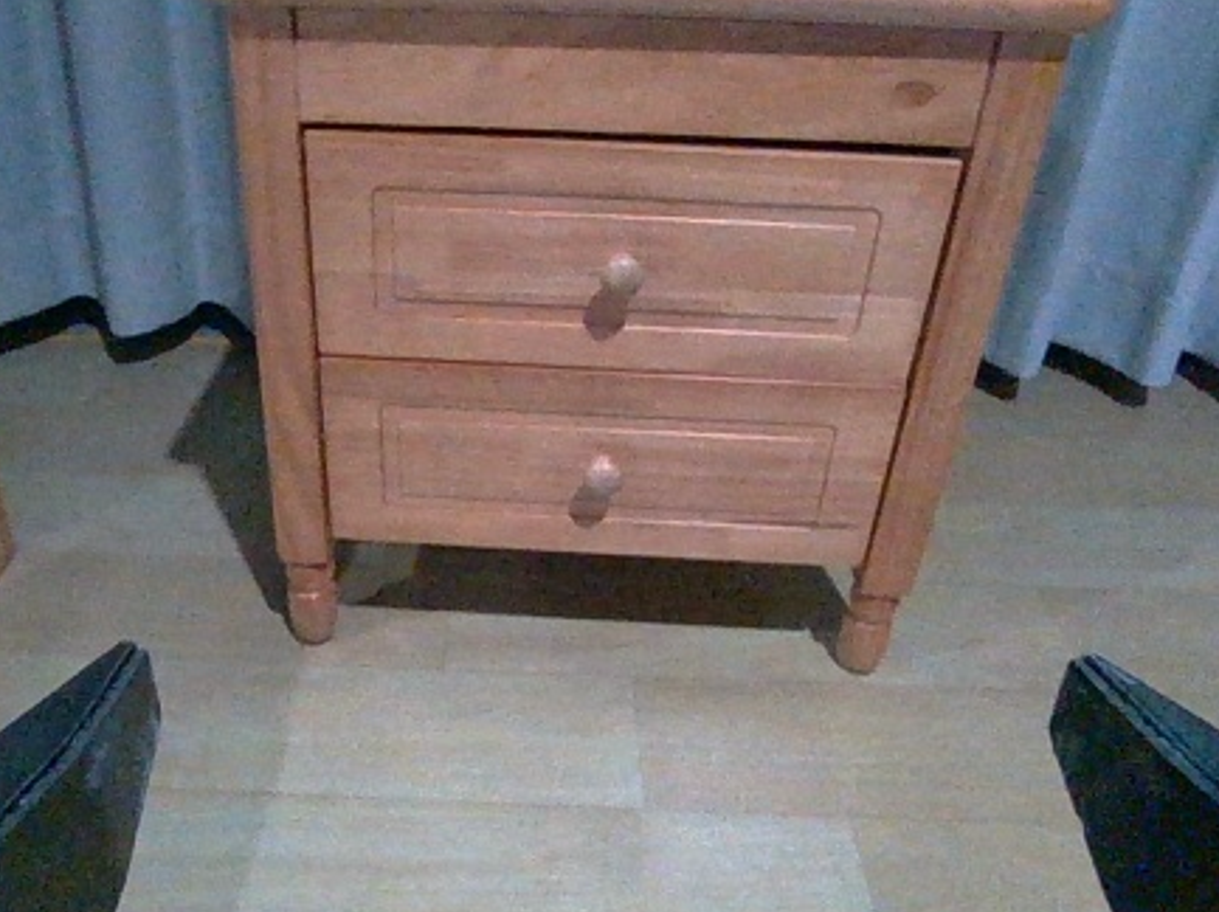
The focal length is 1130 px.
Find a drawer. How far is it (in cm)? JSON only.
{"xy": [541, 251], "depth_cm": 64.4}
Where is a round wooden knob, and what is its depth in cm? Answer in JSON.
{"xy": [623, 274], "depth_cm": 64.6}
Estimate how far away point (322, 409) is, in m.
0.705
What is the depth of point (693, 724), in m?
0.786
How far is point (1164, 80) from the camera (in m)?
1.002
